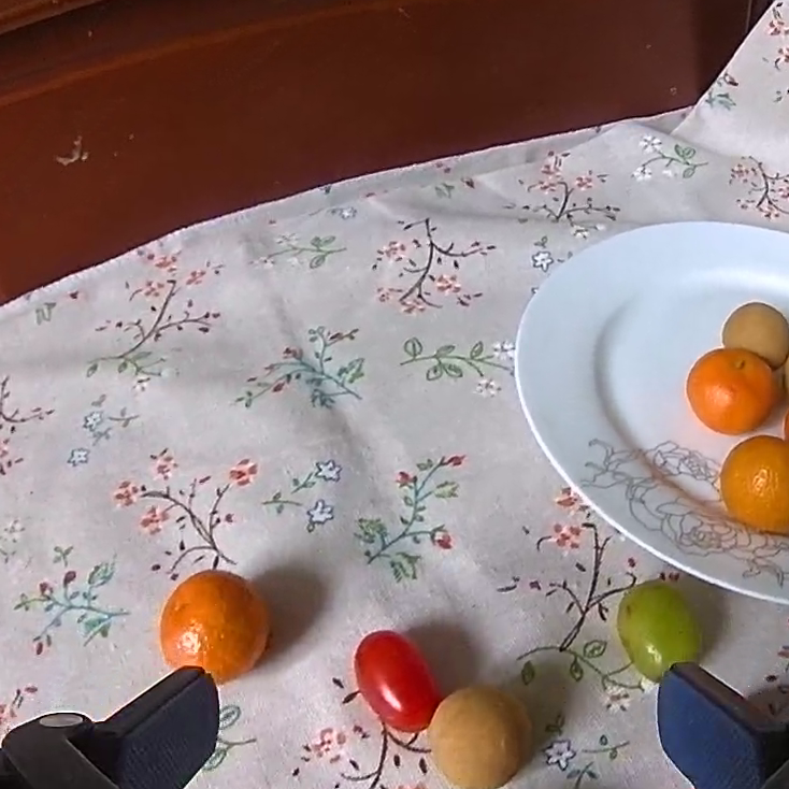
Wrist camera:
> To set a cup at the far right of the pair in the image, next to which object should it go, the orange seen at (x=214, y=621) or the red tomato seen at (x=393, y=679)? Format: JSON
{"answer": "the red tomato"}
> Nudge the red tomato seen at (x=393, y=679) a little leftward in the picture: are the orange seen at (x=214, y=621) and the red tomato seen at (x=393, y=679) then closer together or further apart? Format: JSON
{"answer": "closer together"}
